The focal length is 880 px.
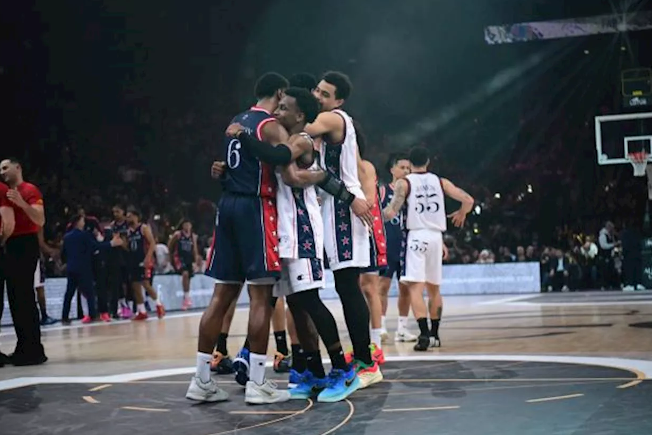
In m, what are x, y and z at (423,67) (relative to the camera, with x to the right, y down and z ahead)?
(3.11, -4.79, 28.13)

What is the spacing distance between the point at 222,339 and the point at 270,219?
1.59 meters

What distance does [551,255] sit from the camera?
20501 millimetres

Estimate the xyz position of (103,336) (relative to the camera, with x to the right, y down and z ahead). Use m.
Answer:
(-2.62, 1.40, 10.39)

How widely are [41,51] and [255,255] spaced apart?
18590 millimetres

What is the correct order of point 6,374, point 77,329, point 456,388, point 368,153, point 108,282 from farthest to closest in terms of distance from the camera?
point 368,153 → point 108,282 → point 77,329 → point 6,374 → point 456,388

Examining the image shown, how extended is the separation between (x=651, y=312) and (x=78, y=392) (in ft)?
24.2

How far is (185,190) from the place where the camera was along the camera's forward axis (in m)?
25.2

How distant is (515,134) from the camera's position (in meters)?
30.0

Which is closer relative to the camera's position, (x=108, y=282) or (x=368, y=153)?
(x=108, y=282)

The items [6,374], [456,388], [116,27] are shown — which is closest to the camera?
[456,388]

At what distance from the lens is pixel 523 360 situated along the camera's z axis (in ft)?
19.7

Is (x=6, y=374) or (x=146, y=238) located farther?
(x=146, y=238)

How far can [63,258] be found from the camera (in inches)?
581

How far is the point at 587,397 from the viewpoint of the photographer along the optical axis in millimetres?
4342

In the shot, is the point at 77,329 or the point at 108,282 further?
the point at 108,282

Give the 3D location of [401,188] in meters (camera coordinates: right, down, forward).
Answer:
(0.65, -0.25, 7.61)

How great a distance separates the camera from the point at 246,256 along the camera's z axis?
4.81m

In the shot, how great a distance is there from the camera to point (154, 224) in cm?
2157

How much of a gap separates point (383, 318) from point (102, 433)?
212 inches

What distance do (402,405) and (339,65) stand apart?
72.1 ft

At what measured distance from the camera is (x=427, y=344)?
7.21 meters

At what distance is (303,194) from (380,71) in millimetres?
23172
